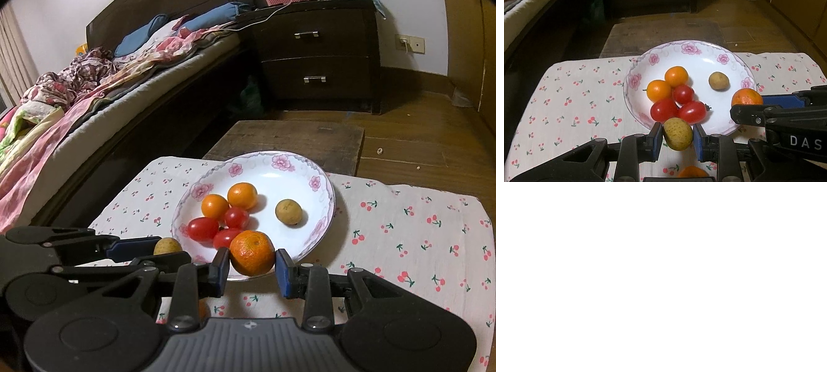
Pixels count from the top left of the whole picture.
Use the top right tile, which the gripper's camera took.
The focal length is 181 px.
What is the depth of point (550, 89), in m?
0.27
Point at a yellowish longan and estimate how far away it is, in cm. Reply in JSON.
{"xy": [678, 133], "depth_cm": 14.4}
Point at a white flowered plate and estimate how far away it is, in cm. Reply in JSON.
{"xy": [699, 53], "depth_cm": 30.7}
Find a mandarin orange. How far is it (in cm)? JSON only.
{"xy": [746, 97], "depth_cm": 16.8}
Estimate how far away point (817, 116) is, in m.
0.08
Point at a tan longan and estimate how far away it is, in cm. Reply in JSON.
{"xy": [718, 80], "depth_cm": 25.2}
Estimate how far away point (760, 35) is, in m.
0.87
